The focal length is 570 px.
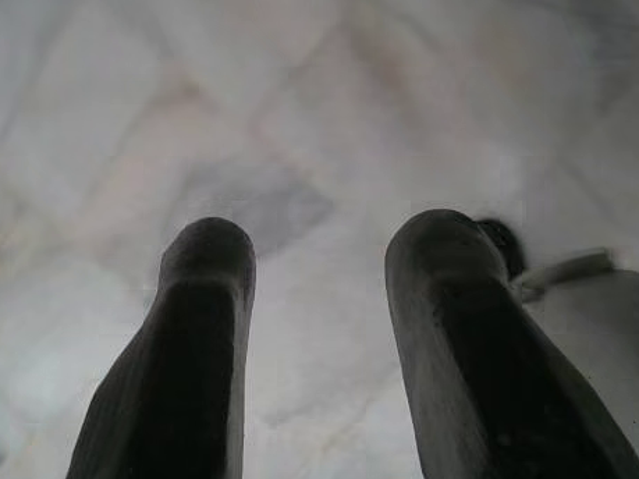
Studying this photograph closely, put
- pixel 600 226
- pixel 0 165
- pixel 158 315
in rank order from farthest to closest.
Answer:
1. pixel 0 165
2. pixel 600 226
3. pixel 158 315

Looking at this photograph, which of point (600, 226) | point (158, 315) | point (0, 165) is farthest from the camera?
point (0, 165)

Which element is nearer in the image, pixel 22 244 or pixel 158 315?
pixel 158 315

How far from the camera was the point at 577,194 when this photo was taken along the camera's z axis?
57.5cm

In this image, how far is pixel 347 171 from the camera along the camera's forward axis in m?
0.598

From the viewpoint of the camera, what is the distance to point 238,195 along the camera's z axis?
0.616 metres

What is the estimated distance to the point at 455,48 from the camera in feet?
1.879

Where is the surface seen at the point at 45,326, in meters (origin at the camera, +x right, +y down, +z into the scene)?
(-0.329, 0.105, 0.666)

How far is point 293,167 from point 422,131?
0.138 meters

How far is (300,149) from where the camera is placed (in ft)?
1.975

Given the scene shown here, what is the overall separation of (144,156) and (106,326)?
204mm

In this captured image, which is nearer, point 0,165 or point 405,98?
point 405,98

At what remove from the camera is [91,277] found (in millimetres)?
651

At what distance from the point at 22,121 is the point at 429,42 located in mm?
469

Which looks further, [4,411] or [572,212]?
[4,411]

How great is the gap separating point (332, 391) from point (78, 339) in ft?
0.997

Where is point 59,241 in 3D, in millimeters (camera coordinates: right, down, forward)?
(-306, 3, 652)

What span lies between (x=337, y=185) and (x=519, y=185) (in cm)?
18.1

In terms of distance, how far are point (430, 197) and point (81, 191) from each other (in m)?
0.391

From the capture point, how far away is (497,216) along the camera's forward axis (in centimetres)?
58.6

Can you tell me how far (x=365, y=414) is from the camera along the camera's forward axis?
0.624 m

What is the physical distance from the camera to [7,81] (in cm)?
65.1

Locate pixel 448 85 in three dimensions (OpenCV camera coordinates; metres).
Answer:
(0.129, -0.154, 0.577)
